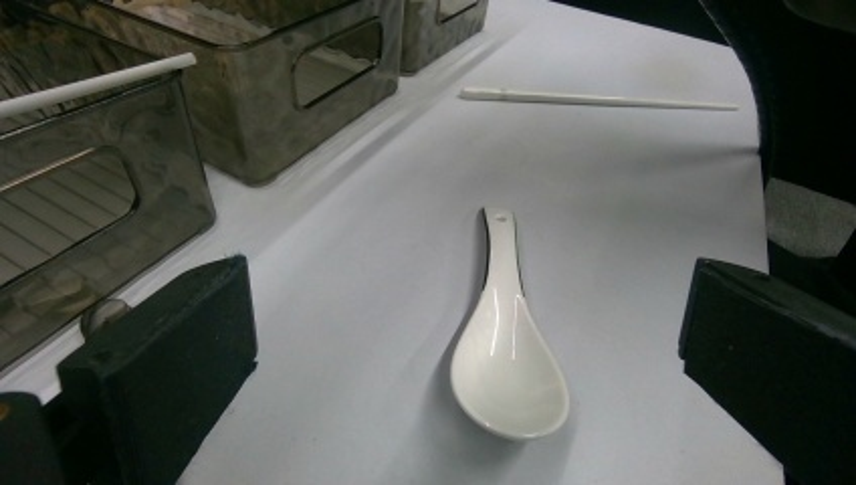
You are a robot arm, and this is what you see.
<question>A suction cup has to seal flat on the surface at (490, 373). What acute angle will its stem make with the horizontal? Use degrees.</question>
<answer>75°</answer>
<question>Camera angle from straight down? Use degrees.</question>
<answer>44°</answer>
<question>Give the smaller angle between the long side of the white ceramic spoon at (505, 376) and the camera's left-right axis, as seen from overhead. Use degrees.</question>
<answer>83°</answer>
